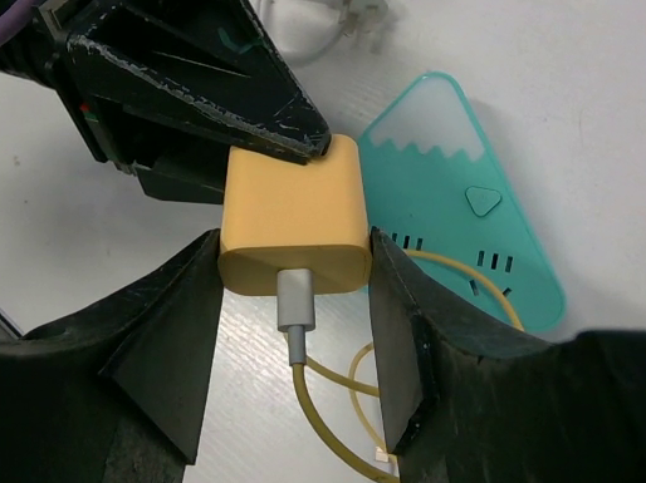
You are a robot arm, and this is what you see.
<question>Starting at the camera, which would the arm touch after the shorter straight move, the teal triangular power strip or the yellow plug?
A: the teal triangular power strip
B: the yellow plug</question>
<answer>B</answer>
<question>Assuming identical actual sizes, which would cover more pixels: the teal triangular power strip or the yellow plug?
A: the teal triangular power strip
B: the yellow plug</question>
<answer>B</answer>
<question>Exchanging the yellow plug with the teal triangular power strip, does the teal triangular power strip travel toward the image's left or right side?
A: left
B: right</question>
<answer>A</answer>
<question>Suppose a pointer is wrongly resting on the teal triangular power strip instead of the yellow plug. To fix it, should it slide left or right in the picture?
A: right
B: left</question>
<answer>B</answer>
